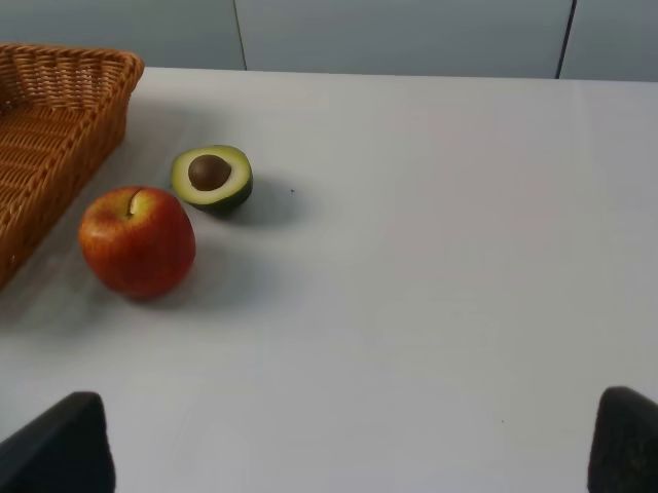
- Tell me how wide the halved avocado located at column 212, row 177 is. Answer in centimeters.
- 6.9 centimeters
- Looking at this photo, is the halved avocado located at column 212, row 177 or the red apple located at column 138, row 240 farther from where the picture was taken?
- The halved avocado
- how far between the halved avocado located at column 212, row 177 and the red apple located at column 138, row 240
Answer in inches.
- 3.8 inches
